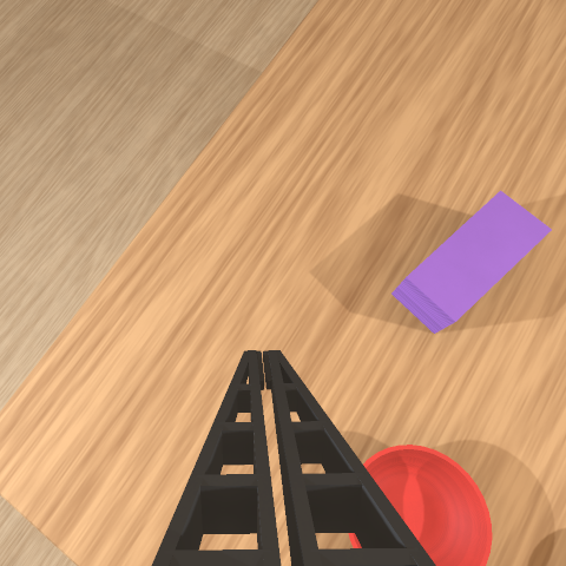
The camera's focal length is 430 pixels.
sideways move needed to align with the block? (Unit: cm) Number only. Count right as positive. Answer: 16.5
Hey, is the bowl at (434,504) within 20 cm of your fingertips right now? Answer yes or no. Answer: No
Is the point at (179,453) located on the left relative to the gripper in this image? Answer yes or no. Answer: Yes
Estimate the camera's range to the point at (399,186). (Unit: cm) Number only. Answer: 39.0
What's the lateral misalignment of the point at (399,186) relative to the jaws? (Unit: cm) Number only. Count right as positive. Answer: 14.1
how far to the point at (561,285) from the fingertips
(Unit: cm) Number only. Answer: 32.2
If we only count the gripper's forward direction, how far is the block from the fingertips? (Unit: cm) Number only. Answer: 16.5
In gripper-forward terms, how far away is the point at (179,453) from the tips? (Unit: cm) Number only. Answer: 12.3
